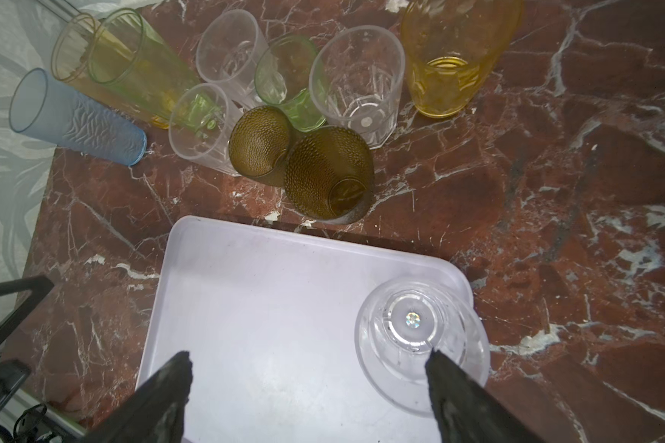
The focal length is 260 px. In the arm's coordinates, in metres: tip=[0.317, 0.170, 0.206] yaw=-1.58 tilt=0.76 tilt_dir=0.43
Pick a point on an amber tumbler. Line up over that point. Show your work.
Amber tumbler: at (329, 163)
Going straight down, the gripper lands at: (372, 305)
Error right in the image ≈ -0.023 m
Error up in the image ≈ 0.126 m
Image right, in the arm's axes = (cos(yaw), sin(yaw)) = (cos(-1.58), sin(-1.58)) = (-0.009, -1.000)
Image up, in the arm's axes = (-sin(yaw), cos(yaw)) = (1.000, -0.009)
Move = error right × image right + error up × image up = -0.023 × (-0.009, -1.000) + 0.126 × (1.000, -0.009) = (0.126, 0.022) m
Goal = tip + move = (0.317, 0.170) + (0.126, 0.022) = (0.443, 0.192) m
Length of the move = √(0.126² + 0.022²) = 0.128 m
Lined up before moving (within 0.02 m)? 0.128 ≥ 0.02, so no
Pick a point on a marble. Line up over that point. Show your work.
Marble: at (531, 189)
Going straight down, the gripper lands at: (372, 305)
Error right in the image ≈ 0.152 m
Error up in the image ≈ 0.104 m
Image right, in the arm's axes = (cos(yaw), sin(yaw)) = (cos(-1.58), sin(-1.58)) = (-0.009, -1.000)
Image up, in the arm's axes = (-sin(yaw), cos(yaw)) = (1.000, -0.009)
Move = error right × image right + error up × image up = 0.152 × (-0.009, -1.000) + 0.104 × (1.000, -0.009) = (0.103, -0.153) m
Goal = tip + move = (0.317, 0.170) + (0.103, -0.153) = (0.420, 0.017) m
Length of the move = √(0.103² + (-0.153)²) = 0.184 m
Lined up before moving (within 0.02 m)? 0.184 ≥ 0.02, so no
